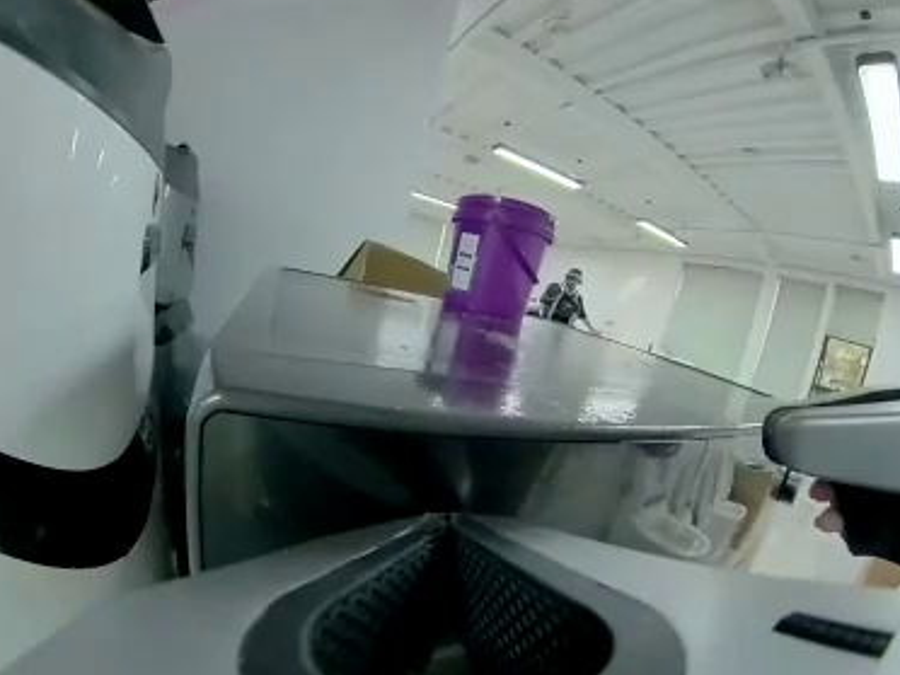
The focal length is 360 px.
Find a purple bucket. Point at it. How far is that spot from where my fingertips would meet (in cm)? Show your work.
Where the fingertips would meet: pixel (467, 497), depth ~ 11.0 cm
Purple bucket: pixel (499, 260), depth ~ 53.0 cm
Ahead = object depth - fingertip depth = 53.0 - 11.0 = 42.0 cm
Right of the fingertips ~ 7.6 cm
Down from the fingertips ~ -15.6 cm
Straight-line distance = sqrt(ahead**2 + right**2 + down**2) = sqrt(42.0**2 + 7.6**2 + (-15.6)**2) = 45.4 cm
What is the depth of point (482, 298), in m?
0.55
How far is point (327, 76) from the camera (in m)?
1.27
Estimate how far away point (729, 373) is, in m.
4.76
